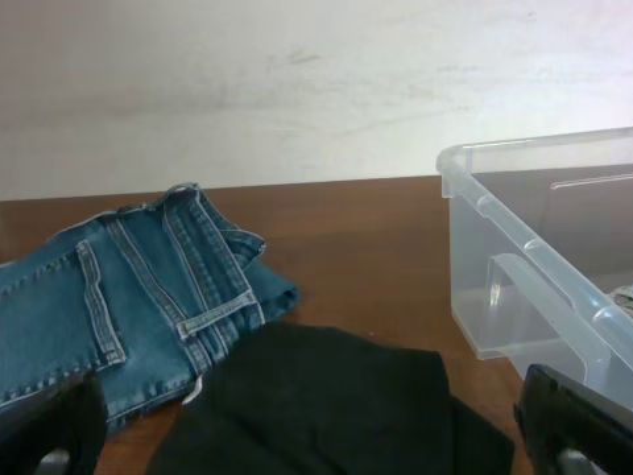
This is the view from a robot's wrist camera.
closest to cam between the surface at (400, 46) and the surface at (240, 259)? the surface at (240, 259)
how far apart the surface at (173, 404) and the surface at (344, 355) 4.9 inches
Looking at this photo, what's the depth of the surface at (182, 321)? 12.5 inches
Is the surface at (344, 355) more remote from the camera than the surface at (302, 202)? no
